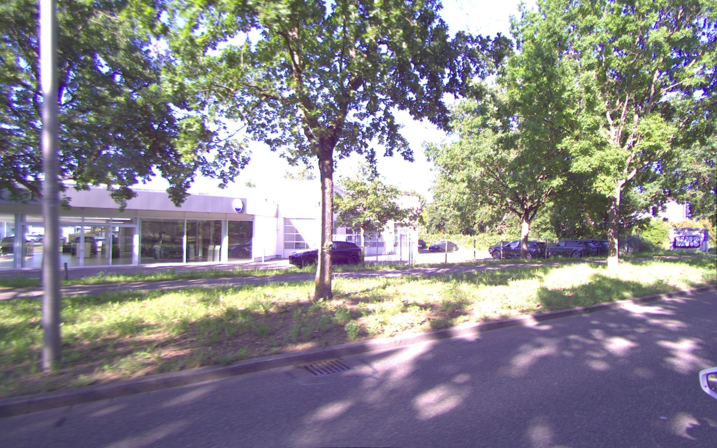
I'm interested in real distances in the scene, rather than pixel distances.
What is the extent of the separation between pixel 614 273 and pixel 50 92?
14697 mm

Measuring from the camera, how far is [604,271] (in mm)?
12841

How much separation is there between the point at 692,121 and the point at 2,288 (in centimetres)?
2037

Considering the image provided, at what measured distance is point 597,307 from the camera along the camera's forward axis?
7949 millimetres

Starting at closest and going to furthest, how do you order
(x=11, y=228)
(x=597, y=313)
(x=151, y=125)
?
(x=597, y=313) → (x=151, y=125) → (x=11, y=228)

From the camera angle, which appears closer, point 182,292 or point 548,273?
point 182,292

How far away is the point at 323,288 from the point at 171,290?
352 centimetres

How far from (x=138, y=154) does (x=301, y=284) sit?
20.0 feet

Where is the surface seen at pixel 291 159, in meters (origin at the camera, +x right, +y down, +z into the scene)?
(-1.80, -1.65, 9.45)

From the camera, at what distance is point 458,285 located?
9.93 meters

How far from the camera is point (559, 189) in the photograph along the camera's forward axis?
25692 millimetres

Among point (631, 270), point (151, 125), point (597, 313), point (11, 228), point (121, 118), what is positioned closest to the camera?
point (597, 313)

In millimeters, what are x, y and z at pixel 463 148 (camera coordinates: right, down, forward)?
(5920, -4363, 21245)

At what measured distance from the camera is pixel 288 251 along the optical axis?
3202cm

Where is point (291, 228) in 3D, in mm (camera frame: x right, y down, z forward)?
(-6753, 131, 35842)

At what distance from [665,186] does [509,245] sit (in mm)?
11426

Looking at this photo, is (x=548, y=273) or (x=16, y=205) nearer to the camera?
(x=548, y=273)

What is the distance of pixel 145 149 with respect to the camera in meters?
10.9

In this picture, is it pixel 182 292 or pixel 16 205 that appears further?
pixel 16 205

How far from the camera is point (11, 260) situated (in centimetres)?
1995

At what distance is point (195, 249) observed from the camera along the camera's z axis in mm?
34401

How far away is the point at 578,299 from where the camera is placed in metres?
8.08

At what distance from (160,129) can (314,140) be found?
6.55 metres
